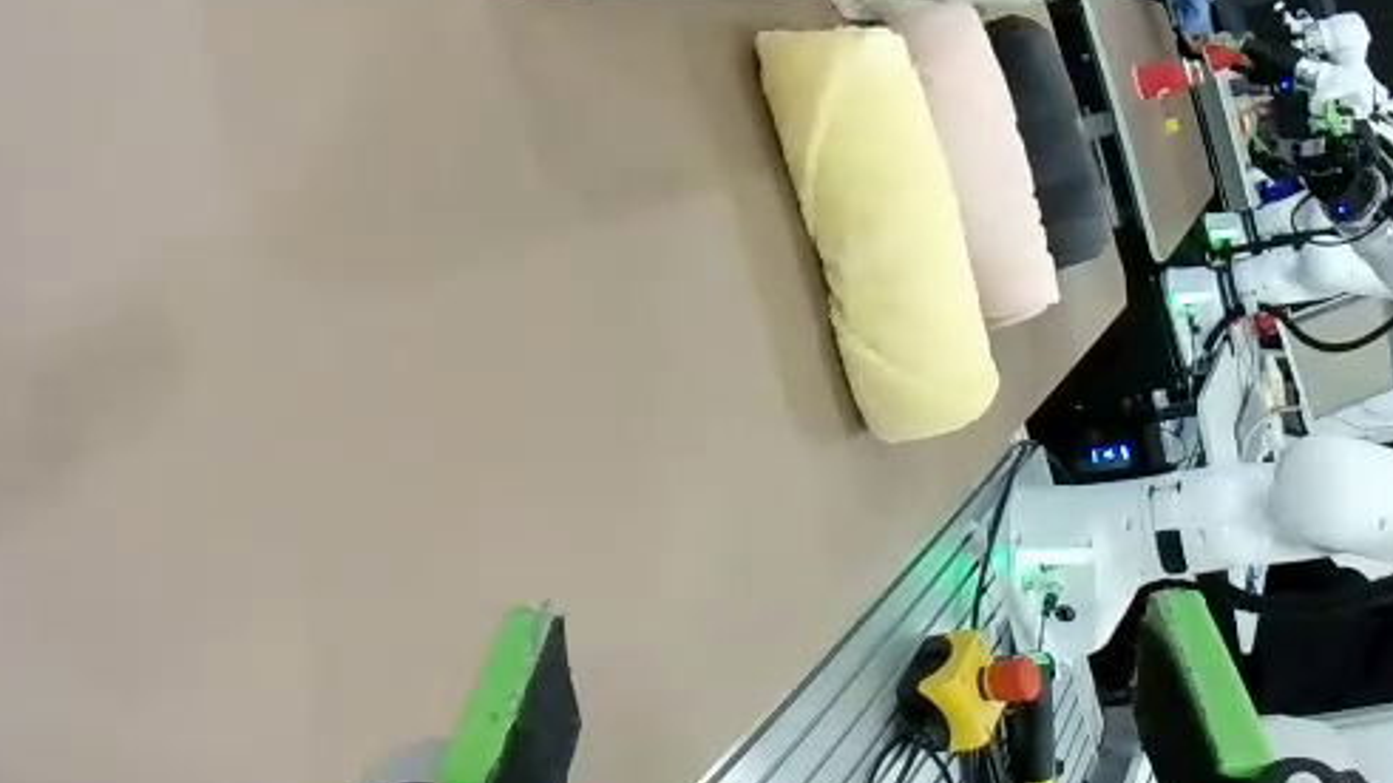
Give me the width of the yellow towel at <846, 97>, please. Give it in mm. 74mm.
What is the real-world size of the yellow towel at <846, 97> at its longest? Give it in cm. 20.7cm.
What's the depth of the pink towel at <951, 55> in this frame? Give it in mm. 642mm.
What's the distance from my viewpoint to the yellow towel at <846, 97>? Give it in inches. 19.6in.
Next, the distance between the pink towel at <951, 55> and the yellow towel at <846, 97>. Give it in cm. 17.2cm.
